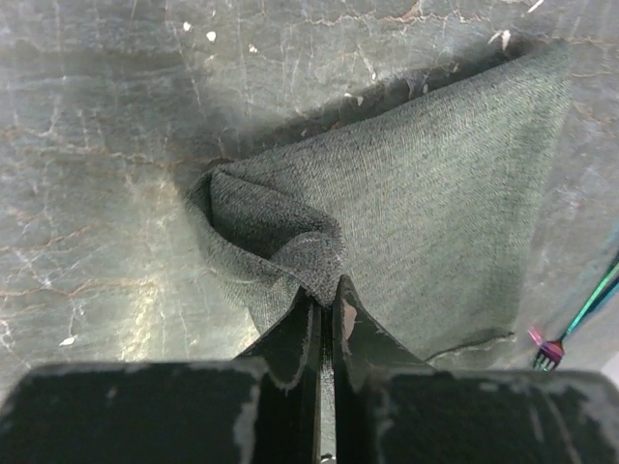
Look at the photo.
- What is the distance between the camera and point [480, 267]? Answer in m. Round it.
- 0.26 m, roughly.
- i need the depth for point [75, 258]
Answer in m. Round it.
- Roughly 0.15 m from the viewpoint.
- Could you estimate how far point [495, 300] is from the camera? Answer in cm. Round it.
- Roughly 29 cm from the viewpoint.
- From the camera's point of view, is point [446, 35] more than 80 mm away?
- yes
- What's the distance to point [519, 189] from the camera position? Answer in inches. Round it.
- Estimated at 9 in.
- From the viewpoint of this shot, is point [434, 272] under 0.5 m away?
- yes
